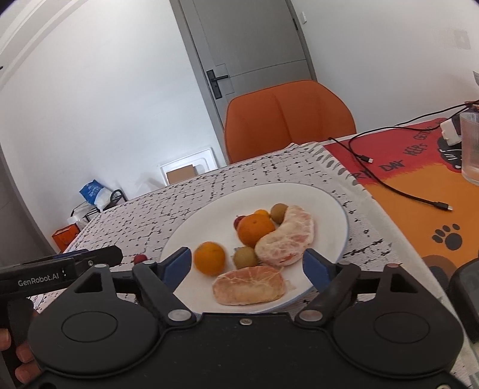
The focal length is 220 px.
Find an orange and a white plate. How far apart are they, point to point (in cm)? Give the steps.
Orange: pixel (208, 257), depth ≈ 22.2 cm
White plate: pixel (212, 223), depth ≈ 29.8 cm
Gap in the image plane ≈ 2.7 cm
Depth gap = 29.8 − 22.2 = 7.6 cm
Distance = √(gap in the image plane² + depth gap²) = √(2.7² + 7.6²) = 8.1 cm
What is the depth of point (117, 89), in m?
1.455
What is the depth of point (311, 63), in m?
1.451
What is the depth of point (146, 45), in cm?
132.1
